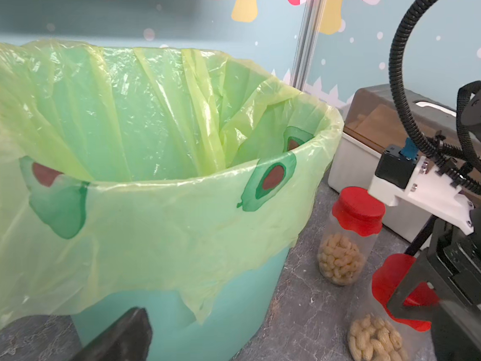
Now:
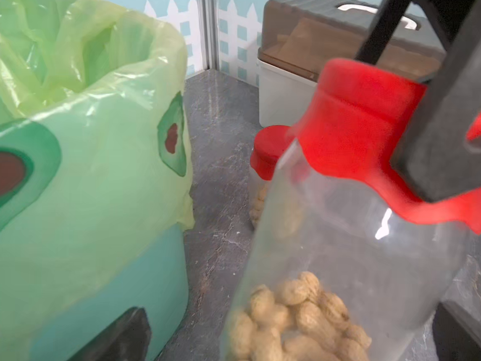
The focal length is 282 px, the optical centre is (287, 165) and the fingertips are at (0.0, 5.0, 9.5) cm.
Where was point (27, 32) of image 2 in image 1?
[220, 90]
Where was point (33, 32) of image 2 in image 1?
[223, 90]
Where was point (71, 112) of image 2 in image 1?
[304, 152]
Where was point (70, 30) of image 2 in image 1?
[258, 97]
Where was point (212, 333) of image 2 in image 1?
[279, 349]
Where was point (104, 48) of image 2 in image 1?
[272, 110]
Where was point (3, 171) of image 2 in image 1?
[277, 175]
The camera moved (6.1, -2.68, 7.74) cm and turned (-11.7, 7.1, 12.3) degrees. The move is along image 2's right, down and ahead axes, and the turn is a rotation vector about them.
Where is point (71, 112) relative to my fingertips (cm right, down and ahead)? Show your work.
In image 1: (304, 152)
Lens distortion: small
Without the rotation = (304, 152) rotated by (11.7, -7.1, -12.3) degrees = (260, 94)
Disparity in x = 260 - 71 = 189 px
Pixels from centre = 260 - 287 = -27 px
Depth = (focal length * move right - pixels from centre * move ahead) / disparity = (282 * 6.1 - (-27) * 7.74) / 189 = (1720.2 - (-208.98)) / 189 = 1929.18 / 189 = 10.2 cm
Right of the camera = (x - centre x) * depth / focal length = (71 - 287) * 10.2 / 282 = -7.8 cm
Down from the camera = (y - centre y) * depth / focal length = (112 - 165) * 10.2 / 282 = -1.9 cm
From the fingertips = (right, down, depth) - fingertips = (-7.8, -1.9, 10.2) - (0.0, 5.0, 9.5) = (-7.8, -6.9, 0.7) cm
Between the fingers? no
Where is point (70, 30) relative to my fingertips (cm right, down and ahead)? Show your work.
In image 1: (258, 97)
Lens distortion: small
Without the rotation = (258, 97) rotated by (11.7, -7.1, -12.3) degrees = (197, 43)
Disparity in x = 197 - 70 = 127 px
Pixels from centre = 197 - 287 = -90 px
Depth = (focal length * move right - pixels from centre * move ahead) / disparity = (282 * 6.1 - (-90) * 7.74) / 127 = (1720.2 - (-696.6)) / 127 = 2416.8 / 127 = 19.0 cm
Right of the camera: about -14.7 cm
Down from the camera: about -8.6 cm
From the fingertips = (right, down, depth) - fingertips = (-14.7, -8.6, 19.0) - (0.0, 5.0, 9.5) = (-14.7, -13.6, 9.5) cm
Between the fingers? no
